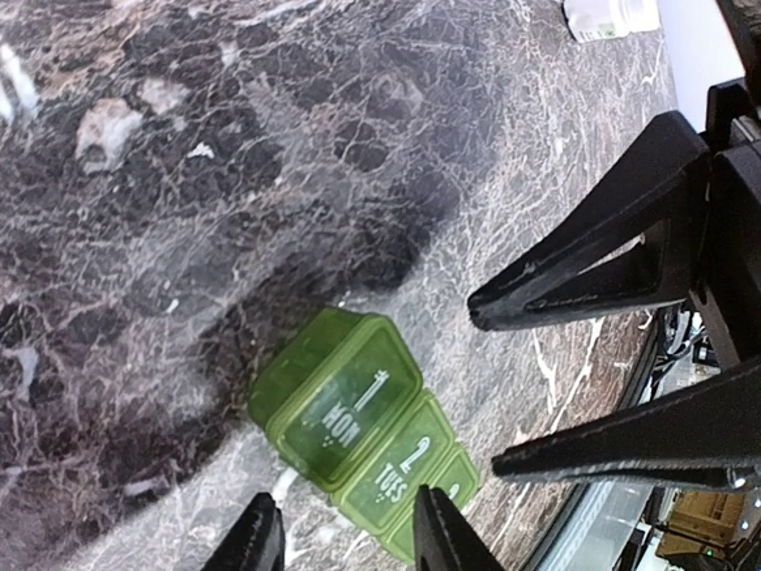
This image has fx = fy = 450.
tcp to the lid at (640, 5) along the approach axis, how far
about 5.9 in
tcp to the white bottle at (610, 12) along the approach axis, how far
about 6.3 in
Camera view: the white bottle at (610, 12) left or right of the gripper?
right
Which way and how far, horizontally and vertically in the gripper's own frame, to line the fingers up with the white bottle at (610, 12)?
right by 5.6 in and up by 5.5 in
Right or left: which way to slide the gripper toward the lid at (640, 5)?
right
